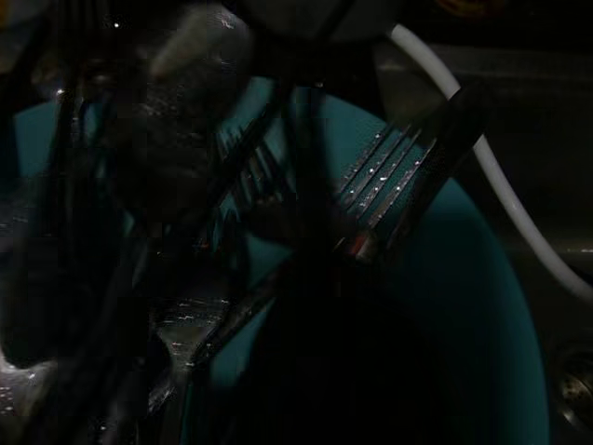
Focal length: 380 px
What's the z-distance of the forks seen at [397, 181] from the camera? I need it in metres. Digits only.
0.142
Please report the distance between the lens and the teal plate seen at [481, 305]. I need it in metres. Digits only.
0.122
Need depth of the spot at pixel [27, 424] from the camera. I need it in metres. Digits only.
0.080
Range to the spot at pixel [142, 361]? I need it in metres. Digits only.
0.087
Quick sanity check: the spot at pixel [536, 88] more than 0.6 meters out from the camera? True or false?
False.
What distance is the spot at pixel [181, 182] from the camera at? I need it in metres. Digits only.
0.114
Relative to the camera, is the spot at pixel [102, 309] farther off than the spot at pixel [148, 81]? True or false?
False.
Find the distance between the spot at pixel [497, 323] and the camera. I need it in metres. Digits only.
0.118
